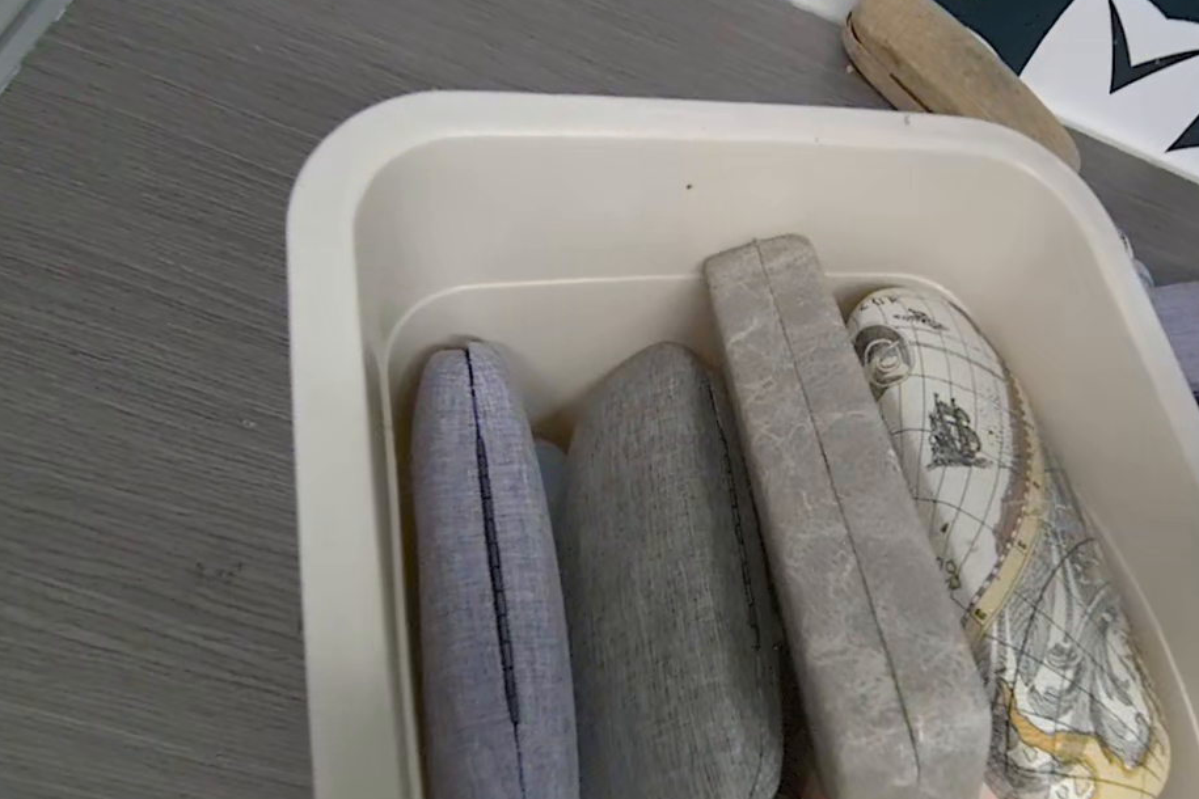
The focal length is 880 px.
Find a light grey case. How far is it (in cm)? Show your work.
Position in the image: (893, 696)
Endpoints: (771, 562), (921, 526)
Size in pixels = √((921 − 771)² + (562 − 526)²) = 154 px
Physical size ≈ 3.4 cm
Depth = focal length × physical size ÷ size in pixels = 880 × 3.4 ÷ 154 = 19.4 cm
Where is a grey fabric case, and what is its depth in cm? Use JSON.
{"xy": [675, 630], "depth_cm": 22.1}
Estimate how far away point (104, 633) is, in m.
0.300
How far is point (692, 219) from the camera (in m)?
0.251
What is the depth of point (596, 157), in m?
0.226
